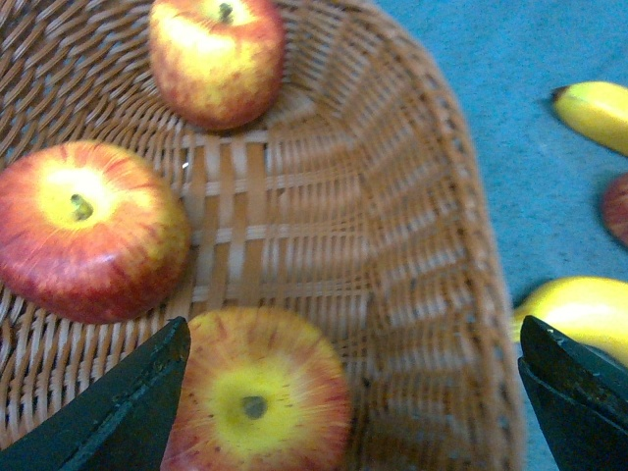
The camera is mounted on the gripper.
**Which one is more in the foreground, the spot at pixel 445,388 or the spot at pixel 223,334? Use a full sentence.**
Between the spot at pixel 445,388 and the spot at pixel 223,334, the one closer to the camera is the spot at pixel 223,334.

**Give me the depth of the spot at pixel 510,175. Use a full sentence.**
The camera sees the spot at pixel 510,175 at a depth of 27 cm.

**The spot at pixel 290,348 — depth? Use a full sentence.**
The distance from the camera to the spot at pixel 290,348 comes out to 13 cm.

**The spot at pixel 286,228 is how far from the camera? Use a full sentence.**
In this image, the depth of the spot at pixel 286,228 is roughly 21 cm.

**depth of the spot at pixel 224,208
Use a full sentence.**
The spot at pixel 224,208 has a depth from the camera of 21 cm.

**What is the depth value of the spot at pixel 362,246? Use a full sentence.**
Looking through the camera, the spot at pixel 362,246 is about 22 cm away.

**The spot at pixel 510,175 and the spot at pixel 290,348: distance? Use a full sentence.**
The straight-line distance between the spot at pixel 510,175 and the spot at pixel 290,348 is 22 cm.

